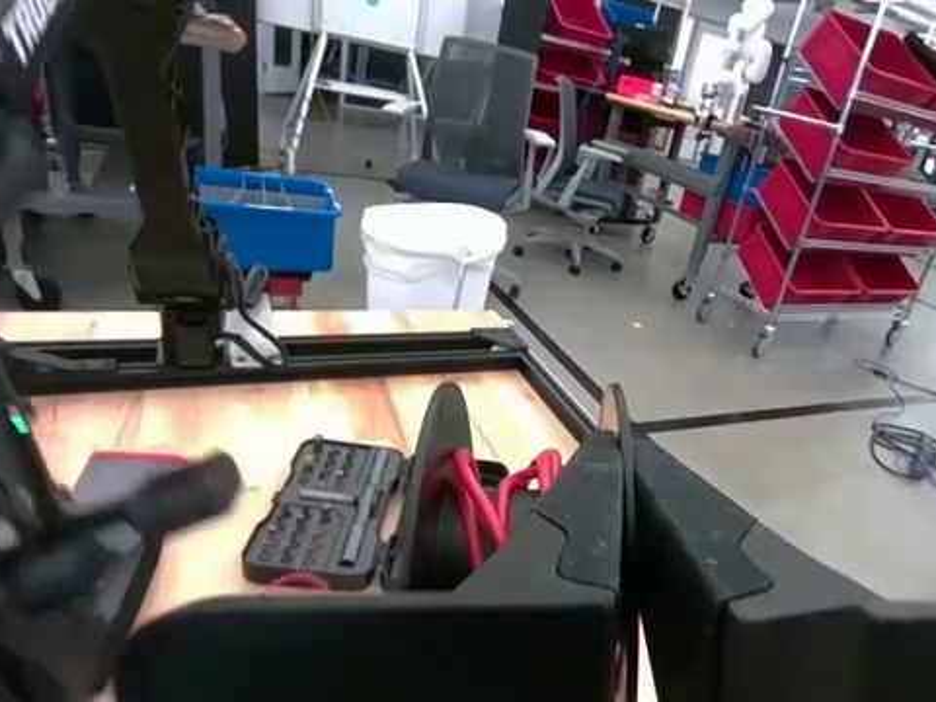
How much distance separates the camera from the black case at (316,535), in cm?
approximately 46.9 centimeters

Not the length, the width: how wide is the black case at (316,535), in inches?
approximately 3.4 inches

